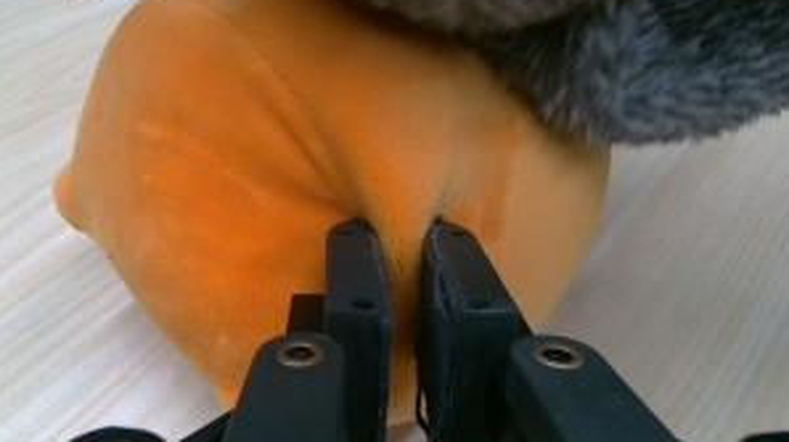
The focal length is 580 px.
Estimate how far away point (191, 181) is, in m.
0.130
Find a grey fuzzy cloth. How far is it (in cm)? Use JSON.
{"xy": [668, 27], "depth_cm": 11.8}
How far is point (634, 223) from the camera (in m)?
0.204
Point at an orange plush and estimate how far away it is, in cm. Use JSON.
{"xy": [287, 115], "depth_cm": 10.8}
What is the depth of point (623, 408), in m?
0.062
